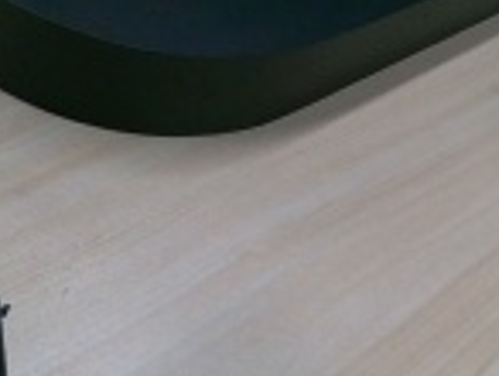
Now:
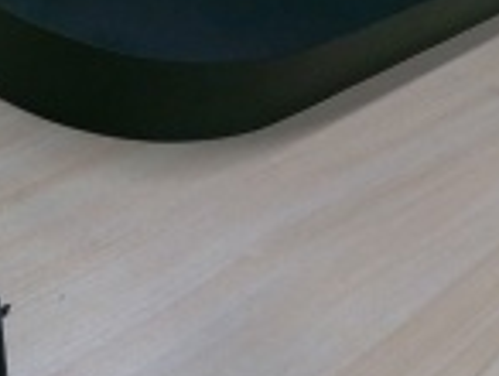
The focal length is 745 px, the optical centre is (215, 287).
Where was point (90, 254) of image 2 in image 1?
[93, 248]
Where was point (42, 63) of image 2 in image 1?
[46, 55]
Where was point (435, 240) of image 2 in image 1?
[438, 237]
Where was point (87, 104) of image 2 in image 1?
[90, 97]
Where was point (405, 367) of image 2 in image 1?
[407, 364]
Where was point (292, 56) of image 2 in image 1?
[297, 51]
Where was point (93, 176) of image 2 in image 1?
[97, 169]
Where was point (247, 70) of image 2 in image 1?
[252, 64]
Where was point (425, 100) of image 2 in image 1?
[428, 97]
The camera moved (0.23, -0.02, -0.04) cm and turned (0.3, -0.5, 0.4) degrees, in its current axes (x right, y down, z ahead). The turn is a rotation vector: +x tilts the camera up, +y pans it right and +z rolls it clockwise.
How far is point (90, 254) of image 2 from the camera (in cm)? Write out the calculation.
In image 1: (93, 248)
Lens distortion: small
Corrected for the turn = (93, 248) rotated by (-0.3, 0.5, -0.4) degrees = (99, 253)
Disparity in x = 99 - 90 = 9 px, too small to triangulate
Depth ≈ 18.3 cm
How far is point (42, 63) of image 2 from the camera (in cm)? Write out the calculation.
In image 1: (46, 55)
Lens distortion: small
Corrected for the turn = (46, 55) rotated by (-0.3, 0.5, -0.4) degrees = (51, 61)
Disparity in x = 51 - 42 = 9 px, too small to triangulate
Depth ≈ 18.7 cm
